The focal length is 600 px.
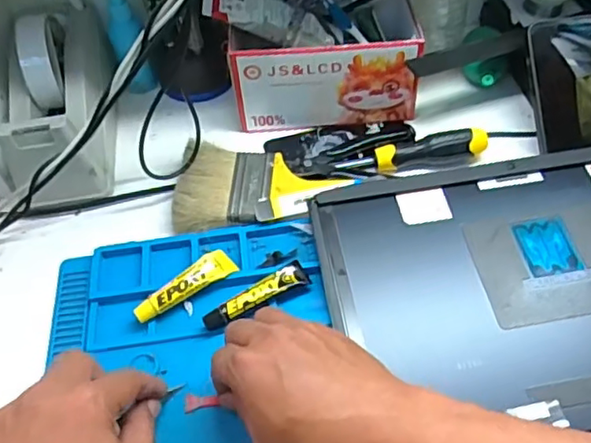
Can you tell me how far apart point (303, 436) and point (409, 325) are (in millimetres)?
151

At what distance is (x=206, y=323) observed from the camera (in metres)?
0.452

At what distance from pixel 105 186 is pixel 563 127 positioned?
2.147ft

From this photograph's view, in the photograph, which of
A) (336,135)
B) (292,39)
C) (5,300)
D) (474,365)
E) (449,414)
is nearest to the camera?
(449,414)

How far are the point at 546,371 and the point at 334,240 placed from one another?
18.5cm

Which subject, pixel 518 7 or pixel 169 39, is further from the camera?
pixel 518 7

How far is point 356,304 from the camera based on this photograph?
1.482ft

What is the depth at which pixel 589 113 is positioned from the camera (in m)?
0.766

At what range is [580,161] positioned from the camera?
0.524m

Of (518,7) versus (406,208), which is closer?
(406,208)

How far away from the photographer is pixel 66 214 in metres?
0.548

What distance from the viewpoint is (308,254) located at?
49.5 centimetres

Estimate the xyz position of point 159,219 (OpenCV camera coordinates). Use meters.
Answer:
(-0.122, -0.001, 0.542)

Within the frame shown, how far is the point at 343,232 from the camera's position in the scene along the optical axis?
490 millimetres

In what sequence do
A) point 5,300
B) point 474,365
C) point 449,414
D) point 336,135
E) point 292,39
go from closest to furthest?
point 449,414, point 474,365, point 5,300, point 292,39, point 336,135

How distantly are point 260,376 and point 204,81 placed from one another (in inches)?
14.82

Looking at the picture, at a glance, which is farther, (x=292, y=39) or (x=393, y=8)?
(x=393, y=8)

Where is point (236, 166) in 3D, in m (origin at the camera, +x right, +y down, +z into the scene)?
(-0.053, -0.050, 0.541)

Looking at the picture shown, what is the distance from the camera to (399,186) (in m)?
0.517

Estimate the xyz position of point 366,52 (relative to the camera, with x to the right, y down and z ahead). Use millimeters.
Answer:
(64, -153, 537)

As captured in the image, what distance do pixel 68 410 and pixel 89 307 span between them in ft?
0.516

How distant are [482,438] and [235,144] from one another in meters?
0.383

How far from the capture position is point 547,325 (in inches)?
16.94
